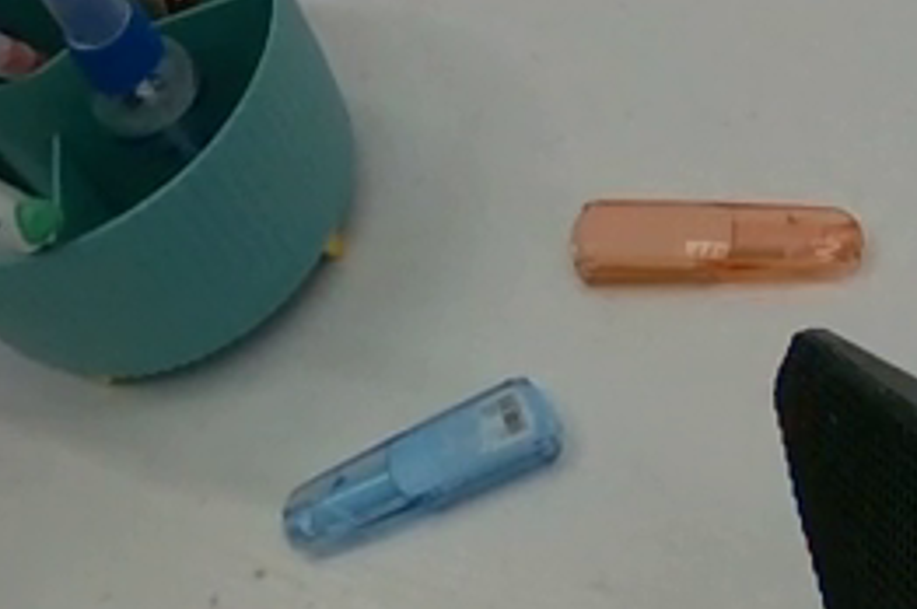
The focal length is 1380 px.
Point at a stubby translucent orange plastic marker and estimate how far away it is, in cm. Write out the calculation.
Pixel: (631, 243)
Edges: (572, 241), (862, 241)
Size in the image = 862 - 572 = 290 px
Real size ≈ 8.5 cm
Distance from the camera = focal length * real size / size in the image = 1380 * 8.5 / 290 = 40.4 cm
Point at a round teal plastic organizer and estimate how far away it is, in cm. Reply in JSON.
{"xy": [183, 260], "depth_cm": 39.8}
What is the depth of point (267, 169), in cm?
40.4
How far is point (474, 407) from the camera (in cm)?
40.2
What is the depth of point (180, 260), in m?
0.397
